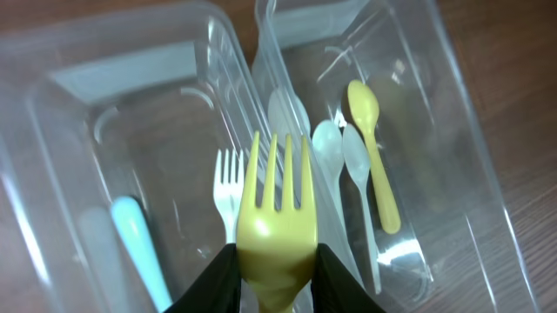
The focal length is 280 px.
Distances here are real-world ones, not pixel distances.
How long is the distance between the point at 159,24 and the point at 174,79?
0.179 ft

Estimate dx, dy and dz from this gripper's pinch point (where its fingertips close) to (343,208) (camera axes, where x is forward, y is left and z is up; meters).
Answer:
(0.187, -0.066, -0.017)

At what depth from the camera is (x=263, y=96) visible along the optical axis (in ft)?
0.898

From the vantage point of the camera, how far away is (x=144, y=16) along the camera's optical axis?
0.260m

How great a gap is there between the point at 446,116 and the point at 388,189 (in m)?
0.119

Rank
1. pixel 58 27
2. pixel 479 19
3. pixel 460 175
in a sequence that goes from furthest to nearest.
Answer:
pixel 479 19, pixel 460 175, pixel 58 27

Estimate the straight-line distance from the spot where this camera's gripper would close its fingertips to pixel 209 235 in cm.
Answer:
17.3

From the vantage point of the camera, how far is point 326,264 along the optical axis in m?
0.076

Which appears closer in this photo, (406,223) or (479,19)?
(406,223)

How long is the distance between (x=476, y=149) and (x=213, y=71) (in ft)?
1.004

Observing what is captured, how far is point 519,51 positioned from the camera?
0.353 meters

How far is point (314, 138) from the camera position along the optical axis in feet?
0.918

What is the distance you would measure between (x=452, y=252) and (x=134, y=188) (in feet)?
1.085

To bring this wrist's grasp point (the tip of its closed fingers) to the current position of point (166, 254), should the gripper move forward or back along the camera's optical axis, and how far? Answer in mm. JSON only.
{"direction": "forward", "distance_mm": 149}

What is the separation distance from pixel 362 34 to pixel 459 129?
0.155 metres

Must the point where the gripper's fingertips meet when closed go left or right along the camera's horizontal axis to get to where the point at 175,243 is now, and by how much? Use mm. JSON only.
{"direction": "left", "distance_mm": 89}

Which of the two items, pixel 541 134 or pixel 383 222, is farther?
pixel 541 134

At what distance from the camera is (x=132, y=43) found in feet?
0.837

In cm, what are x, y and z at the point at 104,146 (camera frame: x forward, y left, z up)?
(24.2, 15.0, 0.9)

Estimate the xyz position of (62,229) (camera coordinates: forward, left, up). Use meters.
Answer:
(0.229, 0.177, -0.060)

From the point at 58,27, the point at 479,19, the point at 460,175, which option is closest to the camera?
the point at 58,27

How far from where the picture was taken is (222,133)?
0.865ft

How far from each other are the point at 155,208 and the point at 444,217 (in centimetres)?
29.7

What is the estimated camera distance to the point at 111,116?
24.5cm

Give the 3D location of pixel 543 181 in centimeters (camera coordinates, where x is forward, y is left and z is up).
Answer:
(34.2, -32.4, -2.9)

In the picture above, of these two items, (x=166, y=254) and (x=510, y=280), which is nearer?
(x=166, y=254)

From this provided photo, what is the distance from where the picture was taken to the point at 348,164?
11.31 inches
